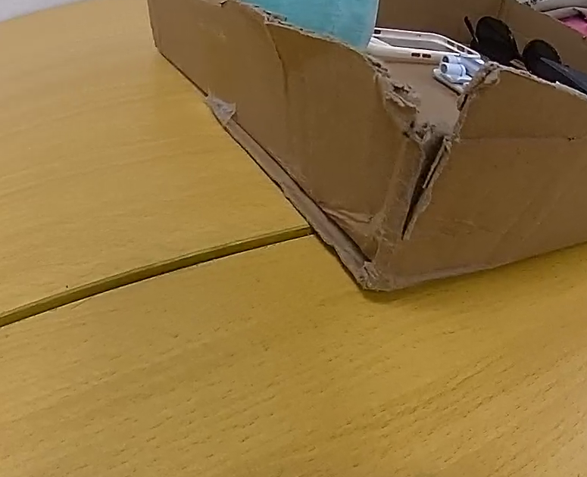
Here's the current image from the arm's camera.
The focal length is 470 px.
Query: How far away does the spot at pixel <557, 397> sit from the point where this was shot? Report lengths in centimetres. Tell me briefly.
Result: Roughly 14.3 cm.
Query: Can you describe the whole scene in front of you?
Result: A worn, open cardboard box with torn edges and a split corner sits on a yellowish wood-grain table. Inside it you can see a pair of dark sunglasses, a white frame-like object, some small pale blue and white items and something teal. A seam runs across the tabletop and meets the box near its bottom edge.
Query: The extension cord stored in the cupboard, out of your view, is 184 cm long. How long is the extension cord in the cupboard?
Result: 184 cm
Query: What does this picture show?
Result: It shows a battered cardboard box holding assorted small items, resting on a yellowish wooden tabletop.
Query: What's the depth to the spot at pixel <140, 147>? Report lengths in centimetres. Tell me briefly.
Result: Roughly 24.1 cm from the viewpoint.
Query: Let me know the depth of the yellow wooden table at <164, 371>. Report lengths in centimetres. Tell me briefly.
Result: 13.5 cm.
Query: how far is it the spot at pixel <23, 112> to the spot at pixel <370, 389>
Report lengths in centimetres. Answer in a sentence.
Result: It comes to 29.7 cm.
